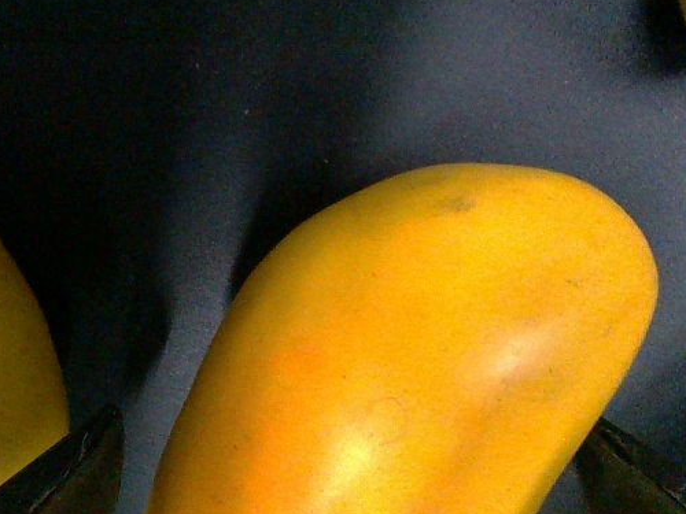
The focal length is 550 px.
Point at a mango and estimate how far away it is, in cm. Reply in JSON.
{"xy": [412, 410], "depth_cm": 6.8}
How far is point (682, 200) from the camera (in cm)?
10.0
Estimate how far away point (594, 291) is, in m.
0.07
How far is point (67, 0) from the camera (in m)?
0.11
